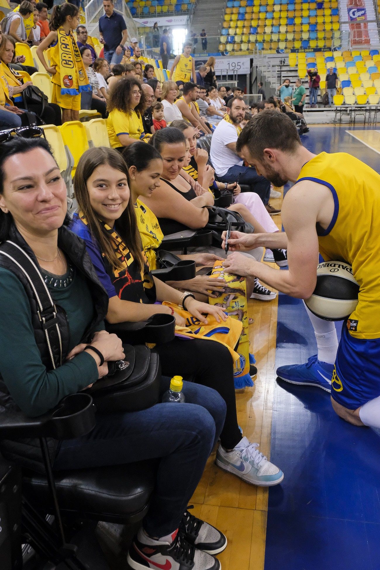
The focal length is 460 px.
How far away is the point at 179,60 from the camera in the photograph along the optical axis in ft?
31.9

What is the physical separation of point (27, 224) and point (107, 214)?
19.7 inches

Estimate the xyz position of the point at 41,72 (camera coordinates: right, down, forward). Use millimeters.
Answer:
(-1614, -2314, 4953)

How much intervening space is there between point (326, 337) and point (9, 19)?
5299 millimetres

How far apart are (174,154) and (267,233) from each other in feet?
2.32

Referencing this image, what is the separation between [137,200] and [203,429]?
1267 millimetres

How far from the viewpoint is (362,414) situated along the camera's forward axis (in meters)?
1.90

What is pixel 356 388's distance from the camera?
190 cm

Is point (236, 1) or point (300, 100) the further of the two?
point (236, 1)

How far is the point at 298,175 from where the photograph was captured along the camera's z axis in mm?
1940

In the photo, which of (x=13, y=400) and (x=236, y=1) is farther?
(x=236, y=1)

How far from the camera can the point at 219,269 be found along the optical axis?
7.22 ft

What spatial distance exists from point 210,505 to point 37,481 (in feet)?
2.33

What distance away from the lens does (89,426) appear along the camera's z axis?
1.01 meters

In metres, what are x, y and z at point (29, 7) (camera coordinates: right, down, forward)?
(-2.00, -3.45, 5.67)

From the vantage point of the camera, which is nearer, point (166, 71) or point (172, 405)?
point (172, 405)

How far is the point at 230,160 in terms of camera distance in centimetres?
484

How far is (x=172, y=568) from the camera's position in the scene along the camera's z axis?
134 centimetres

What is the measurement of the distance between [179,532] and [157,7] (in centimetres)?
2115

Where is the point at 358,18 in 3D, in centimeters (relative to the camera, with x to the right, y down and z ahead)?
(691, -1094, 1867)

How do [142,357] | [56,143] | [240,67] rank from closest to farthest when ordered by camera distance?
[142,357] → [56,143] → [240,67]

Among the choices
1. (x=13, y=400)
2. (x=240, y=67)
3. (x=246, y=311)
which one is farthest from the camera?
(x=240, y=67)

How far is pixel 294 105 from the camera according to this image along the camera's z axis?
14.6 meters
